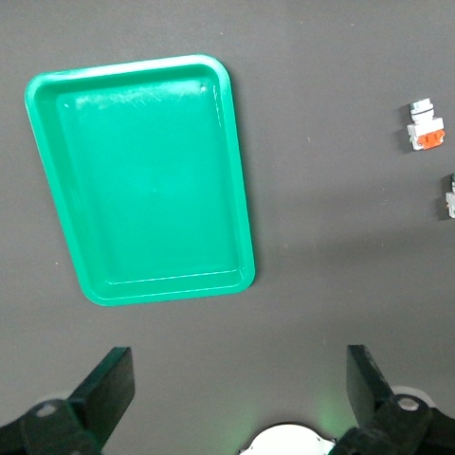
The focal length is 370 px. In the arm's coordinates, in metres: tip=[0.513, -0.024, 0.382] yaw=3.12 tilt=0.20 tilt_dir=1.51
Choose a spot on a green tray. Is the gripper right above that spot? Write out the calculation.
Green tray: at (136, 137)
Going straight down, the gripper lands at: (258, 197)
Offset right in the image ~ -0.168 m
Offset up in the image ~ 0.089 m
Image right, in the arm's axes = (cos(yaw), sin(yaw)) = (cos(3.12), sin(3.12)) = (-1.000, 0.022)
Image up, in the arm's axes = (-sin(yaw), cos(yaw)) = (-0.022, -1.000)
Move = offset right * image right + offset up * image up = -0.168 * (-1.000, 0.022) + 0.089 * (-0.022, -1.000) = (0.166, -0.093) m
New position = tip + move = (0.513, -0.024) + (0.166, -0.093) = (0.679, -0.117) m
Length of the move = sqrt(0.166**2 + (-0.093)**2) = 0.190 m
Lined up (within 0.02 m)? 0.190 >= 0.02, so no
